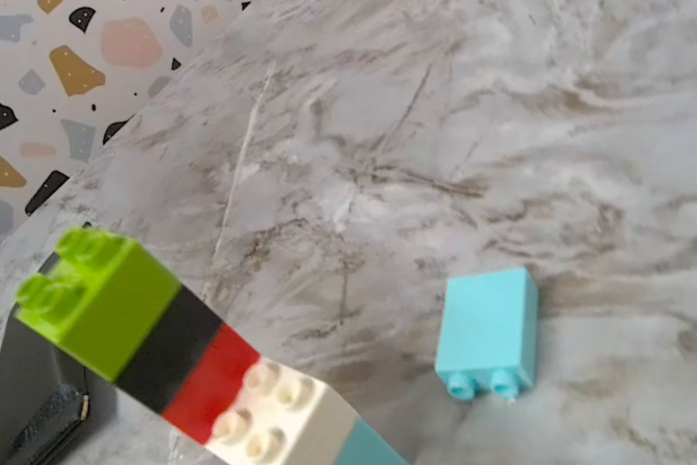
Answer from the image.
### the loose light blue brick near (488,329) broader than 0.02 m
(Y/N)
Y.

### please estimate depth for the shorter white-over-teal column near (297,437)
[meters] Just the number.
0.171

